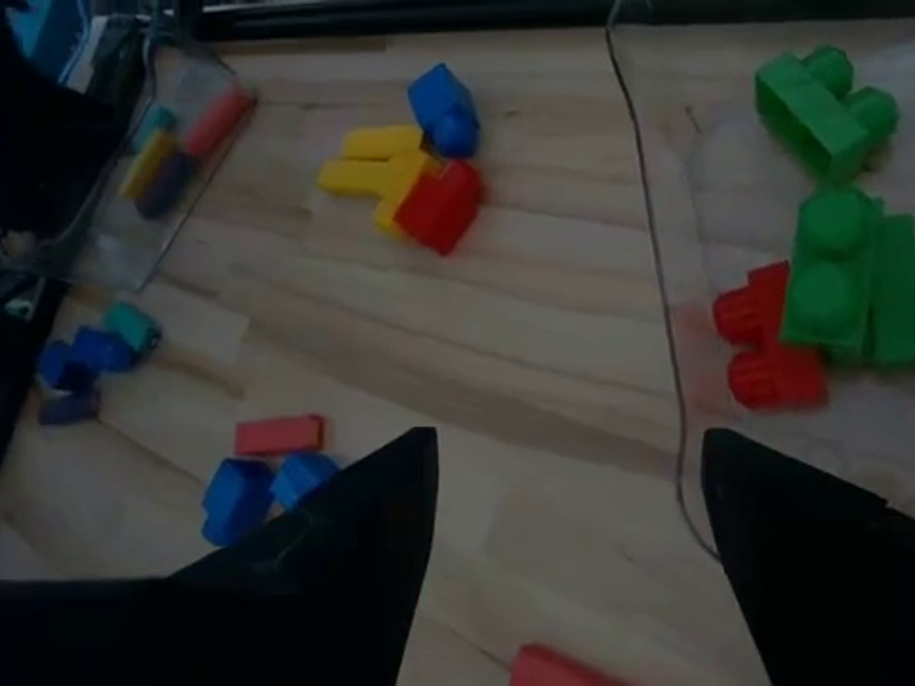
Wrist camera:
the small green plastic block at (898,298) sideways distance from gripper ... Right 14.9cm
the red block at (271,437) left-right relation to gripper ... Left
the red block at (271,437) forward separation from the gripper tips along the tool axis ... 29.6cm
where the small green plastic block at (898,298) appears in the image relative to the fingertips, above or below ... Above
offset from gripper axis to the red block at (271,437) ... Left 18.7cm; down 16.2cm
